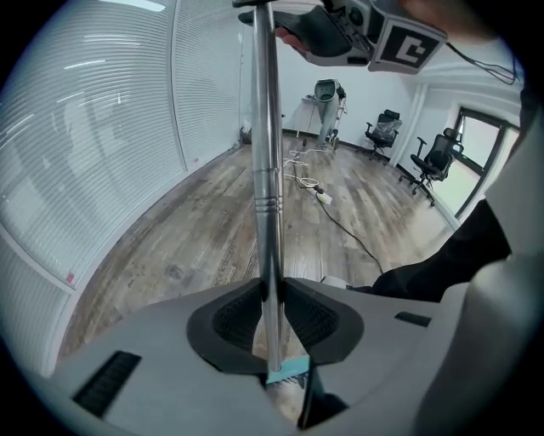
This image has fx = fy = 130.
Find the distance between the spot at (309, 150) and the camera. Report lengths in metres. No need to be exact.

1.65 m.

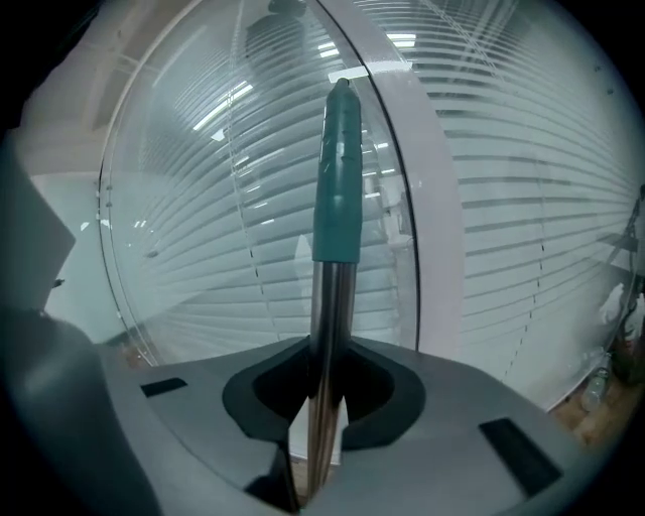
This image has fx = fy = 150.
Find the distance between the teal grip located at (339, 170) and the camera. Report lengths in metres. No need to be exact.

0.07 m.

